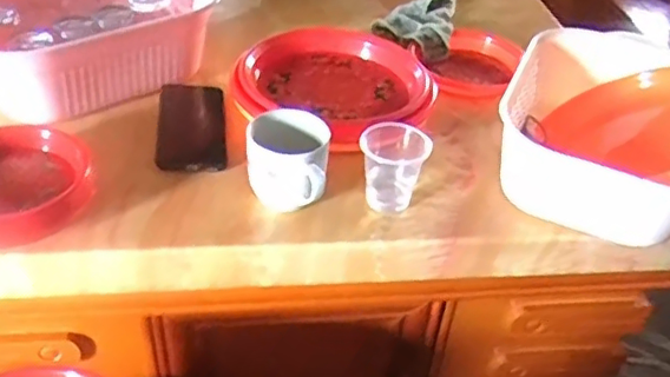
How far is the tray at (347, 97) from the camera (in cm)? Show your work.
Edges: (245, 52), (424, 122)
True size ≈ 23.0 cm
Apparent size = sqrt((424 - 245)^2 + (122 - 52)^2) = 192 px
Focal length ≈ 690 px
Depth = focal length * true size / apparent size = 690 * 23.0 / 192 = 82.7 cm
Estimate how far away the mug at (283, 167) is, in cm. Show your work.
Edges: (286, 108), (286, 212)
True size ≈ 10.1 cm
Apparent size = 212 - 108 = 104 px
Depth = focal length * true size / apparent size = 690 * 10.1 / 104 = 67.0 cm
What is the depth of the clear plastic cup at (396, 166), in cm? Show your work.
Edges: (396, 122), (396, 212)
True size ≈ 9.0 cm
Apparent size = 212 - 122 = 90 px
Depth = focal length * true size / apparent size = 690 * 9.0 / 90 = 69.0 cm
